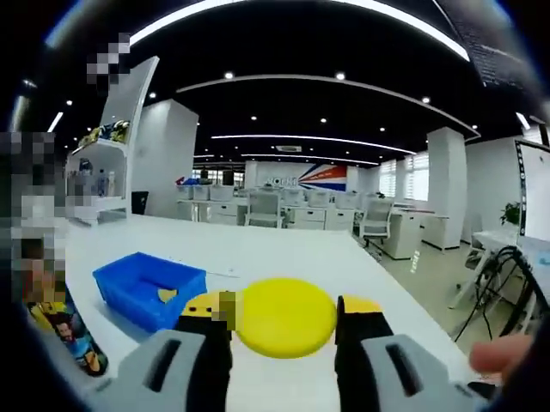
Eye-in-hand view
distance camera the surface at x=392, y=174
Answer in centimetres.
486

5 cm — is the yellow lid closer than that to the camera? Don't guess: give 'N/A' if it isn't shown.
no

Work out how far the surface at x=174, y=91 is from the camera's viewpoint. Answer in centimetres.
236

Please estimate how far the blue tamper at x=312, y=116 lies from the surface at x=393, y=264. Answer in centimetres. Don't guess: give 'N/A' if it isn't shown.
N/A

